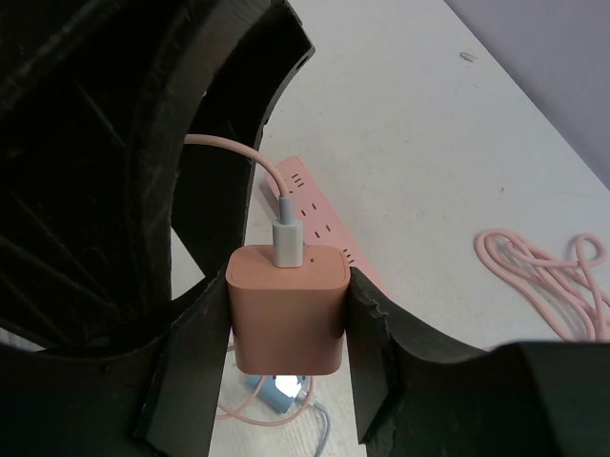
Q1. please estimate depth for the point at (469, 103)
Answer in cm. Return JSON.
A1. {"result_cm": 56.2}

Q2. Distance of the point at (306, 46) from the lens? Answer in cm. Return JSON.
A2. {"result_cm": 15.0}

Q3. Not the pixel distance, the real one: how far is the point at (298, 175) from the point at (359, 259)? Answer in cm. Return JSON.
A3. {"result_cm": 11.1}

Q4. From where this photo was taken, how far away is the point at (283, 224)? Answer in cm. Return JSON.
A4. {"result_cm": 12.5}

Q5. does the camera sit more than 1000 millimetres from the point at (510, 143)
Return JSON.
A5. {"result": false}

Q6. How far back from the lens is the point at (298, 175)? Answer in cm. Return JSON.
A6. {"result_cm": 40.0}

